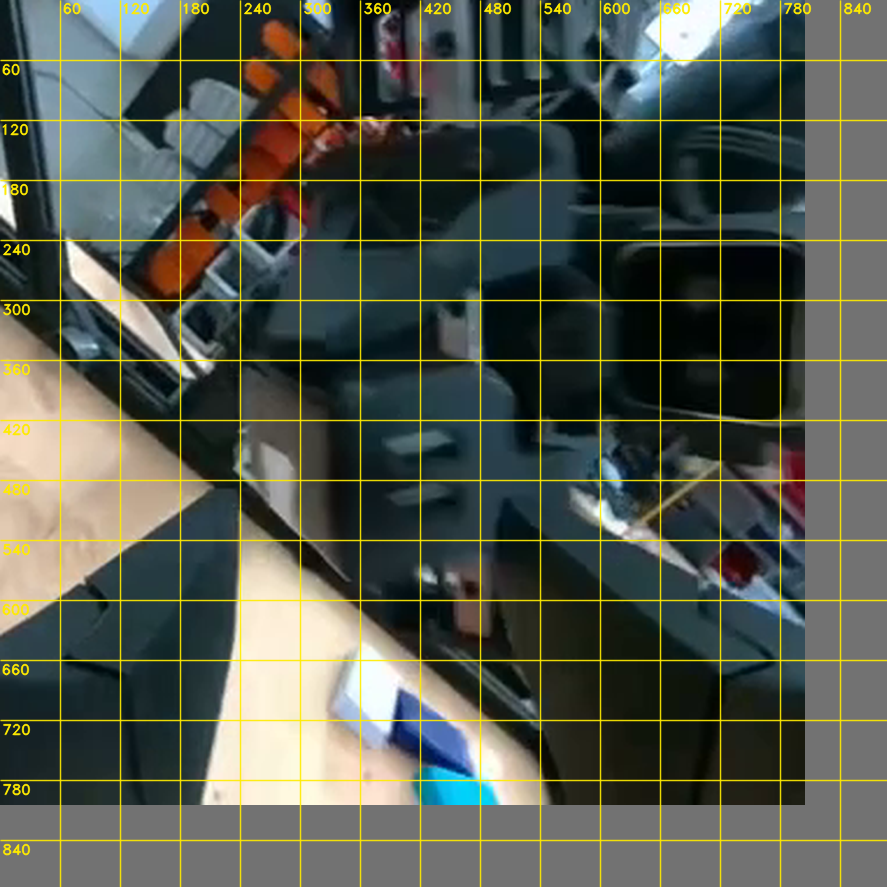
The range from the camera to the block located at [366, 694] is 17.7 inches.
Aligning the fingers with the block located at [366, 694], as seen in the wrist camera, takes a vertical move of 10.7 inches down.
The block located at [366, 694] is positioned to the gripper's right.
